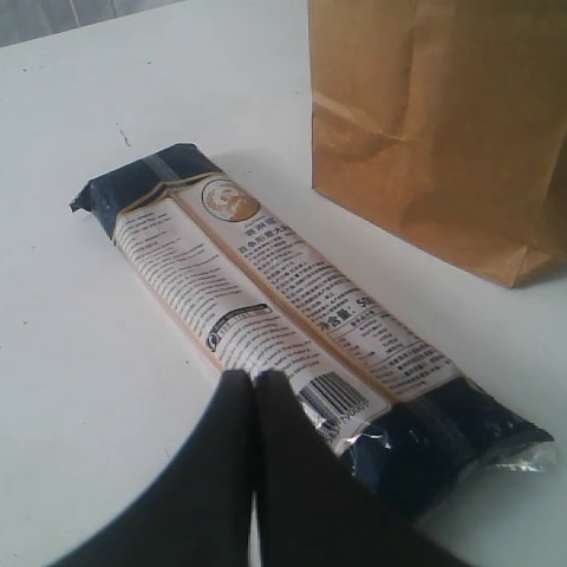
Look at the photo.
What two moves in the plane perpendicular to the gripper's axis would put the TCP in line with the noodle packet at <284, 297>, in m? 0.016m to the right, 0.043m down.
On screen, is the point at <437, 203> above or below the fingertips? Above.
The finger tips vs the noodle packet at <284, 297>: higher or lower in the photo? Lower.
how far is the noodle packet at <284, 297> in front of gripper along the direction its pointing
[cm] About 15.2cm.
